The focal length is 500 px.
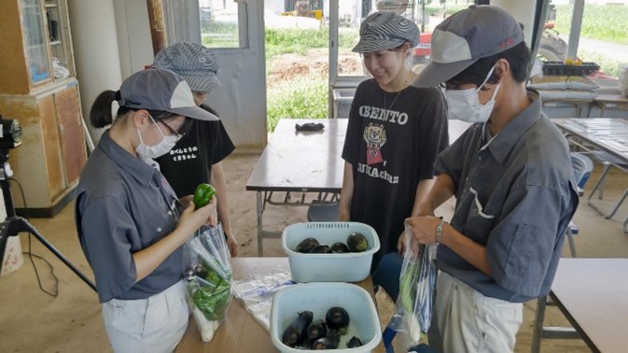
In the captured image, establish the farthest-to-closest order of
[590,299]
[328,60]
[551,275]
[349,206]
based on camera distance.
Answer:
[328,60], [349,206], [590,299], [551,275]

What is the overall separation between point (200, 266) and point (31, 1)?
3234 millimetres

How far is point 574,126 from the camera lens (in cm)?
389

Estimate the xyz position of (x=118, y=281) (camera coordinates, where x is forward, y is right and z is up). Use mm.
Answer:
(1162, -459, -246)

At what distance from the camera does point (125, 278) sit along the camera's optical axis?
45.6 inches

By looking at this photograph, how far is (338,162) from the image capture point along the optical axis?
285cm

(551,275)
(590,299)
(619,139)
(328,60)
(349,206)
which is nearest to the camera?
(551,275)

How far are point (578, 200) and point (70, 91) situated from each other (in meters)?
3.91

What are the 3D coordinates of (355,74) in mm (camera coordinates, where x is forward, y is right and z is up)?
(5438, 460, 1119)

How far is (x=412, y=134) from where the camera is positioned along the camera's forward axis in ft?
5.84

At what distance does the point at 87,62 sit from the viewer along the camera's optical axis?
4414 mm

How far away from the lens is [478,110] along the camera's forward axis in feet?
3.99

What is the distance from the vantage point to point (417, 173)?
1822mm

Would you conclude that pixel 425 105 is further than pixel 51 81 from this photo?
No

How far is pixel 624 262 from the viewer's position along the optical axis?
1.86m

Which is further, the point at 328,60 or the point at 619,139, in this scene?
the point at 328,60

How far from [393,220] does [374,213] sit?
0.27 feet

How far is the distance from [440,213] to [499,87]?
279cm

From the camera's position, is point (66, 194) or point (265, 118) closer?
point (66, 194)

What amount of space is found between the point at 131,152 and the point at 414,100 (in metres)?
0.98

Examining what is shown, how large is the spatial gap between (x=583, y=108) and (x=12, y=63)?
5011 millimetres

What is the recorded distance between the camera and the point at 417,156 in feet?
5.92

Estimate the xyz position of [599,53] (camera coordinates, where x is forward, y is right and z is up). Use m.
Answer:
(5.27, 3.03, 1.30)
